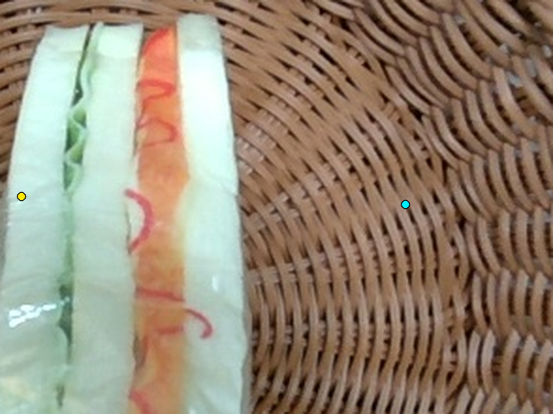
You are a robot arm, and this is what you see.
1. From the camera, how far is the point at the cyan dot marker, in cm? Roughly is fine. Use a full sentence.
The z-distance from the camera to the point at the cyan dot marker is 23 centimeters.
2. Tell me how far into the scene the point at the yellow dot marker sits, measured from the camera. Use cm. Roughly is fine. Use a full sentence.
The point at the yellow dot marker has a depth from the camera of 14 centimeters.
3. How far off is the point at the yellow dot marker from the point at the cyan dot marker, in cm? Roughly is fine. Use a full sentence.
In the real scene, the point at the cyan dot marker and the point at the yellow dot marker are separated by 12 centimeters, point to point.
